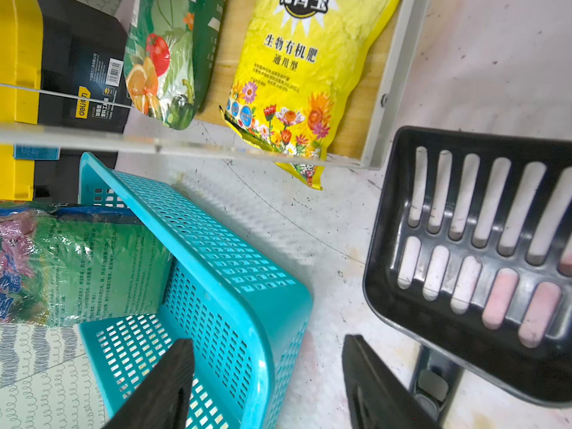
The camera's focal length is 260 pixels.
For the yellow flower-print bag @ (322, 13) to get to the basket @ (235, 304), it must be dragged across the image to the left.
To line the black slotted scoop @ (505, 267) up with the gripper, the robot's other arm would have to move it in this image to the left.
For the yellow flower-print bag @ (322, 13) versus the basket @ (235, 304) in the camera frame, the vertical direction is up.
